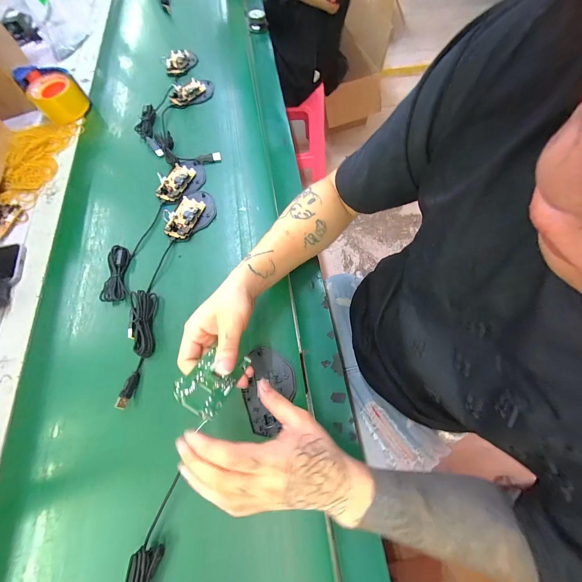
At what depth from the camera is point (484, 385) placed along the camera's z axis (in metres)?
0.26

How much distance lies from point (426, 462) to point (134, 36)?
1.64 meters

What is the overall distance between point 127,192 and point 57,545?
0.77 metres

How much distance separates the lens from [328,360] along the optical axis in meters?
0.36

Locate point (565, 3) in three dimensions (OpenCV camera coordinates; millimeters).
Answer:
(152, -159, 141)

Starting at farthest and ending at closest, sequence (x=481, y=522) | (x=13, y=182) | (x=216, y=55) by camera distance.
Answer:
(x=216, y=55)
(x=13, y=182)
(x=481, y=522)

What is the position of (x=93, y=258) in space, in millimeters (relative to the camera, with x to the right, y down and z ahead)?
(-342, -56, 441)

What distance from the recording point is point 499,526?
247 mm

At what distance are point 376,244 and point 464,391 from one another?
1104mm

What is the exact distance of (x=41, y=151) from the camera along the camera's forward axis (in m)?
0.54

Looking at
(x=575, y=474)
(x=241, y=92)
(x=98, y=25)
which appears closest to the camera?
(x=575, y=474)

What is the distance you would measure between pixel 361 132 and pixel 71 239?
5.522 feet

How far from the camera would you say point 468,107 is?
7.36 inches

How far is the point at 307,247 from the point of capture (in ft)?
1.21

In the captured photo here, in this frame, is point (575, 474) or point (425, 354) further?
point (425, 354)

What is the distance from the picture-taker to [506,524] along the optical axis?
24.9cm

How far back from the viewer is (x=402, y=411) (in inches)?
17.36

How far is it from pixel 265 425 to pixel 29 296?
0.44 meters

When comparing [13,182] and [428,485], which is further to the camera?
[13,182]

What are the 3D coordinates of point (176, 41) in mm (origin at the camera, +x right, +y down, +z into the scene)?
(-480, -1044, 1065)

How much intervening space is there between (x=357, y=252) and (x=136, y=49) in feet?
3.99

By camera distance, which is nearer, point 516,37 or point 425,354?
point 516,37

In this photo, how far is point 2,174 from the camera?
1.694 ft
